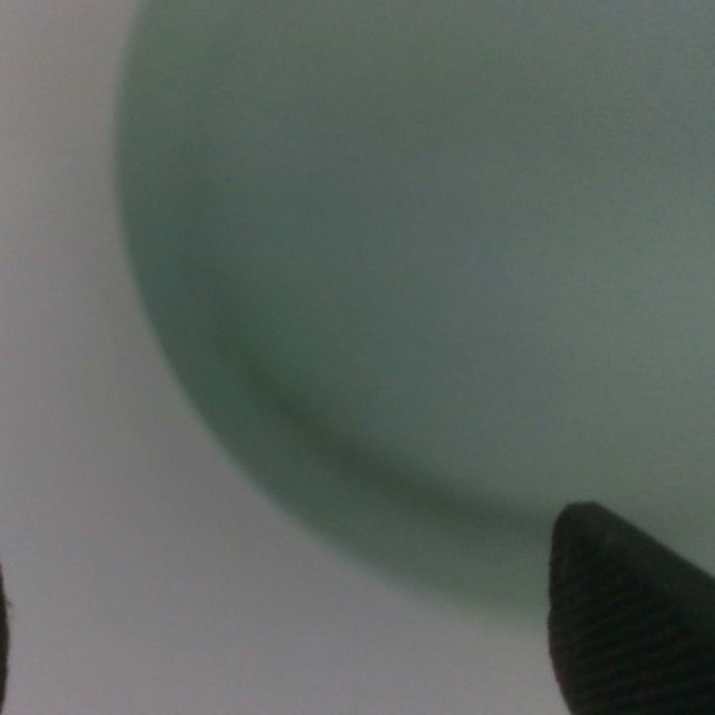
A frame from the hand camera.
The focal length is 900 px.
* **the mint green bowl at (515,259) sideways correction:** Right: 5.8 centimetres
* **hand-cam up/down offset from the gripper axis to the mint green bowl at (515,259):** Up: 1.8 centimetres
